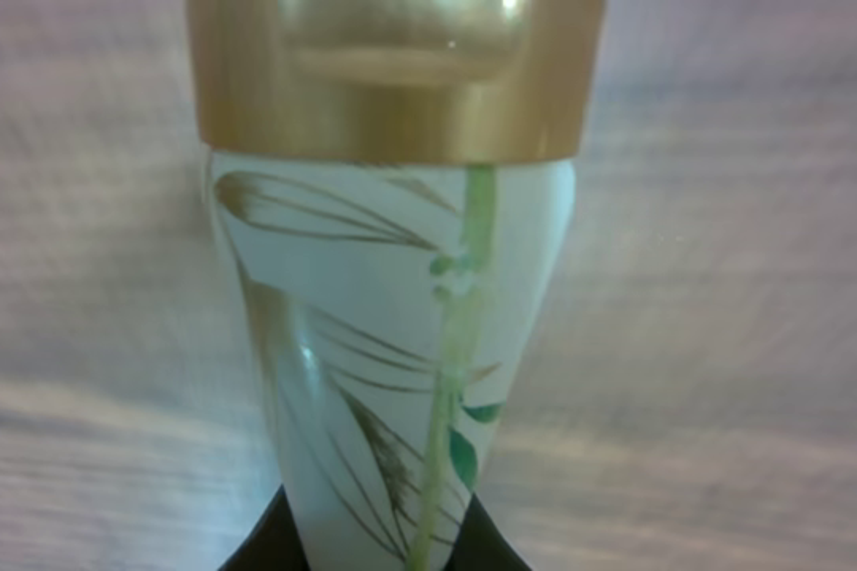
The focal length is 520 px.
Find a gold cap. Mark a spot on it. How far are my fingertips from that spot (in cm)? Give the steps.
Where the fingertips would meet: at (373, 472), depth ~ 9.5 cm
Gold cap: at (440, 81), depth ~ 13.6 cm
Forward = object depth - fingertip depth = 13.6 - 9.5 = 4.1 cm
Right of the fingertips ~ 1.7 cm
Down from the fingertips ~ -8.8 cm
Distance = sqrt(forward**2 + right**2 + down**2) = sqrt(4.1**2 + 1.7**2 + (-8.8)**2) = 9.9 cm
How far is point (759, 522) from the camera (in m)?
0.158
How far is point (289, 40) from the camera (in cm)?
13.4
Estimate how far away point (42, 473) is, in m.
0.151
